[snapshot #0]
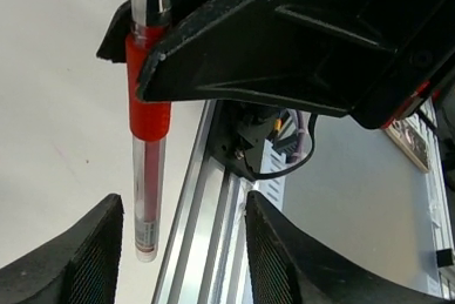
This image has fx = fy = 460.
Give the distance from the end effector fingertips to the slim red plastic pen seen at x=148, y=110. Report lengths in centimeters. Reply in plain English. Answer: 4.9 cm away.
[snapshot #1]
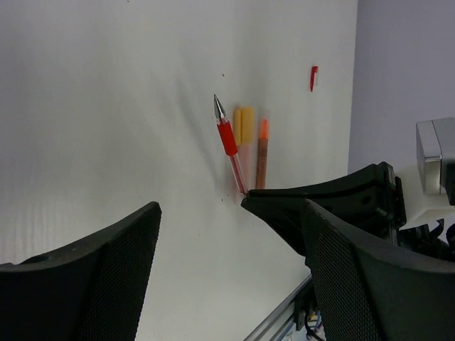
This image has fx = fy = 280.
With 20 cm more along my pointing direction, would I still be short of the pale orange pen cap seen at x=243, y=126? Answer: No.
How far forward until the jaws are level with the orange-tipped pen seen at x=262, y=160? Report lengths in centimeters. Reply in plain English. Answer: Approximately 16.6 cm.
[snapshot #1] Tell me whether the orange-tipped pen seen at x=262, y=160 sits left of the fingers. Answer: No.
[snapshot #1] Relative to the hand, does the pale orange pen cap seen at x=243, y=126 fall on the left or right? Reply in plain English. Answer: I'd say right.
